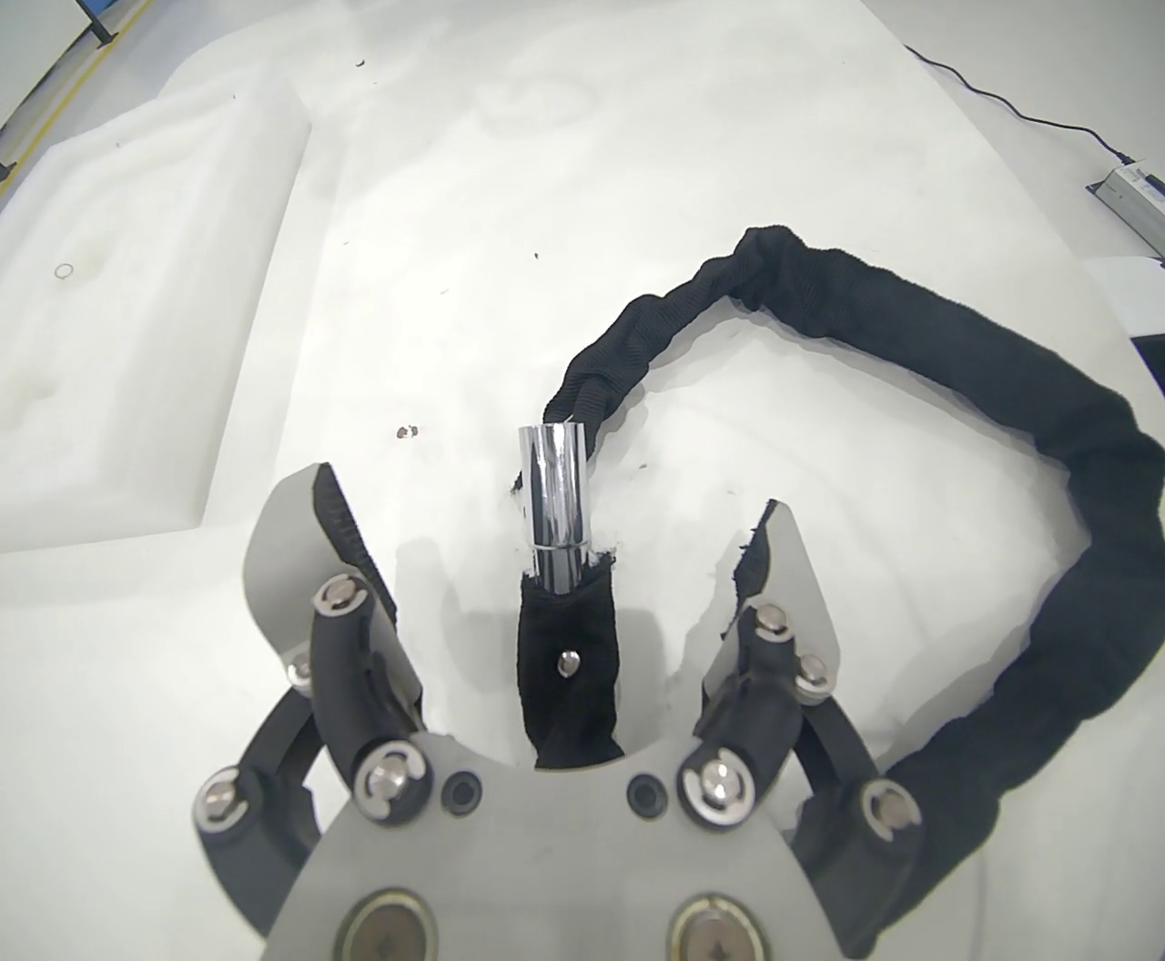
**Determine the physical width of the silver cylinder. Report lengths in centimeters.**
1.8

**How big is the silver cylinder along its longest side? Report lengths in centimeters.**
4.5

